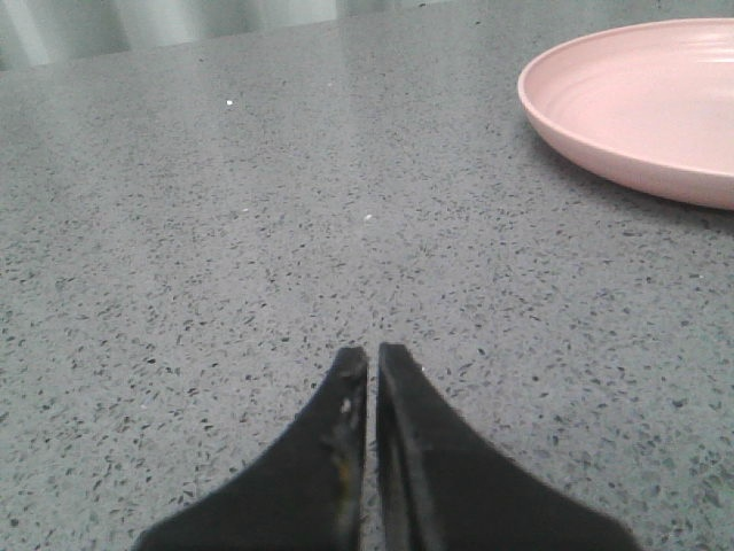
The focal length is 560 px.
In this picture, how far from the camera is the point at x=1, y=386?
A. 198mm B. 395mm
A.
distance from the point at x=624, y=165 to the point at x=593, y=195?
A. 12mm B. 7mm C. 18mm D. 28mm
D.
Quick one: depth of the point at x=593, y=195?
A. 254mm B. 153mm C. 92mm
A.
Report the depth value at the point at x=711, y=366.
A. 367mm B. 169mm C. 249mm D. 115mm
B.
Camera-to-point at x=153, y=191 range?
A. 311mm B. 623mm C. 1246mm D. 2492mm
A.
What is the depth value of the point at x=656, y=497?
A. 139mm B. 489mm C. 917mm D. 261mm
A.
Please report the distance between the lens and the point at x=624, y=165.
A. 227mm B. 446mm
A.
